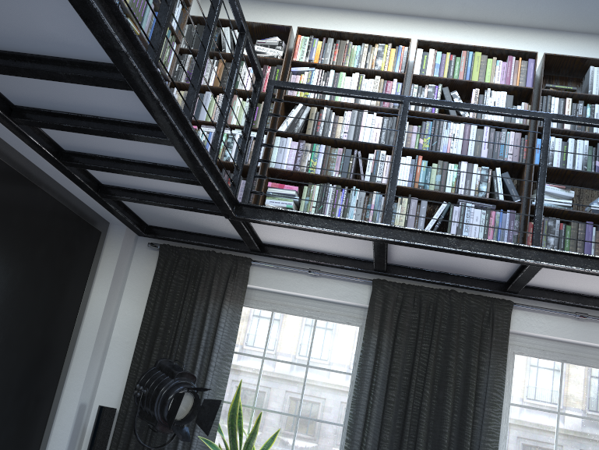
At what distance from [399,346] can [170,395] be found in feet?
5.05

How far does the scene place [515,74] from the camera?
16.0 ft

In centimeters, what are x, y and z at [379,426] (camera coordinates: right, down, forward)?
(52, 130, 448)

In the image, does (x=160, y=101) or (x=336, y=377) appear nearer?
(x=160, y=101)

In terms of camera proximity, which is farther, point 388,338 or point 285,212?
point 388,338

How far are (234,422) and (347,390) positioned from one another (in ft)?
2.73

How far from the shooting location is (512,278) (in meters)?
4.47

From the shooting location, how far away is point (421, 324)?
4590 millimetres

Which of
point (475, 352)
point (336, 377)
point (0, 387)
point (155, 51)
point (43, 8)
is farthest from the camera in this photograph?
point (336, 377)

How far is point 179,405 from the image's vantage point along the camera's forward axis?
3.78m

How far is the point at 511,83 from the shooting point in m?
4.86

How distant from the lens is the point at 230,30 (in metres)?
5.25

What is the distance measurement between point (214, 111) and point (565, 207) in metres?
2.54

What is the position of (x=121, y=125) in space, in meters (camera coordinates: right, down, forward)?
(-0.81, -0.45, 3.14)

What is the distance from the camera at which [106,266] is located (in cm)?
482

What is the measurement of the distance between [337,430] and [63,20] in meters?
3.34

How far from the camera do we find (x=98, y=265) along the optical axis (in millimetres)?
4824

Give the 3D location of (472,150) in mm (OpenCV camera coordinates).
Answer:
(1194, -517, 4751)

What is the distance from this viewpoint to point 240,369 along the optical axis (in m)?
4.91

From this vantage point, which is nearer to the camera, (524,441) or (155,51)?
(155,51)

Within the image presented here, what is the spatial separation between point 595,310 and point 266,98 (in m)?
2.58

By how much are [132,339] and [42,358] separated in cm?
77

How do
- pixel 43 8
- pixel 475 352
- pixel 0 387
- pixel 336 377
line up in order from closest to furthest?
pixel 43 8 < pixel 0 387 < pixel 475 352 < pixel 336 377
